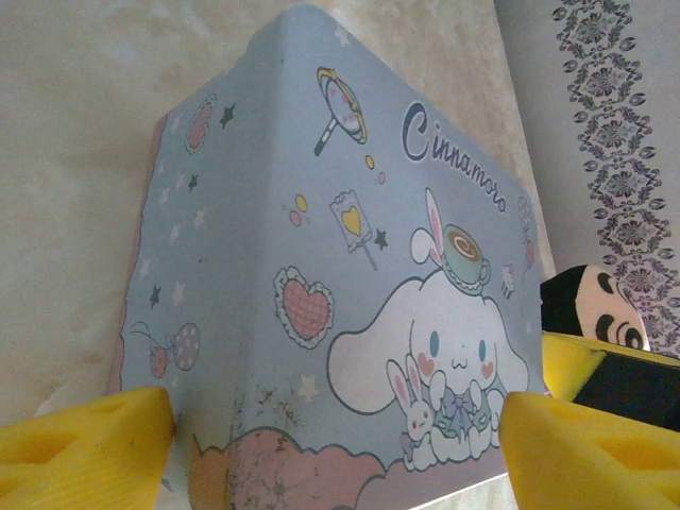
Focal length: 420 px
* **distance camera to the spot at (481,48) (cm):** 40.0
* **the tin at (319,265) depth from viewpoint (cm):** 9.7
* **closest between the spot at (209,325) and the spot at (626,376):** spot at (209,325)
* **distance camera to the spot at (197,40) (cm):** 16.8
* **the spot at (104,119) distance from lens (cm):** 13.8
* **measured depth of the spot at (244,88) (cm):** 10.4
